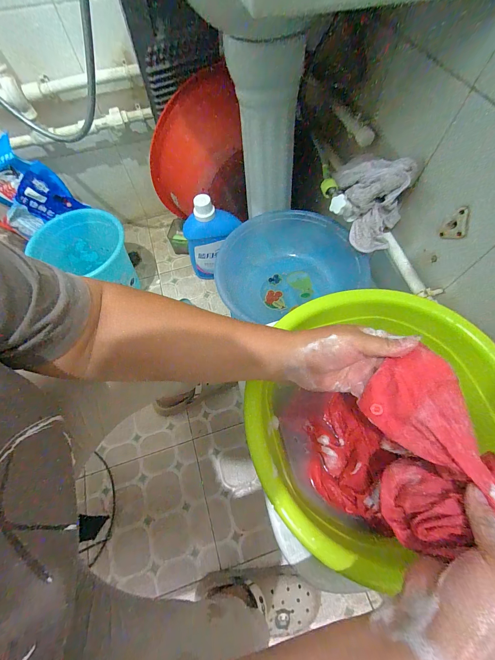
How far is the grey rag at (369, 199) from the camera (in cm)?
54.1
